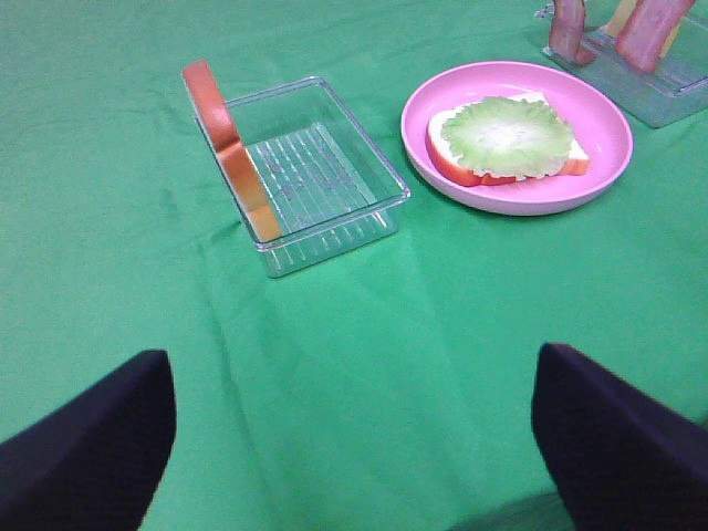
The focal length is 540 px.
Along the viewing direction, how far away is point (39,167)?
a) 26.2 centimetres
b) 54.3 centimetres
b
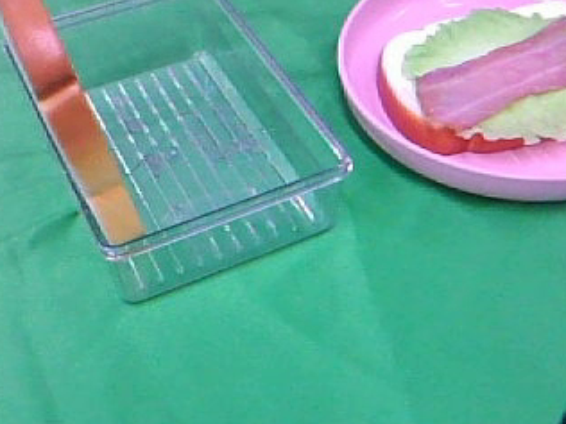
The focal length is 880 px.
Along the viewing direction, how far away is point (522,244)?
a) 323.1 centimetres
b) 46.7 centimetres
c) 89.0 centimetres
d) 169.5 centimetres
b
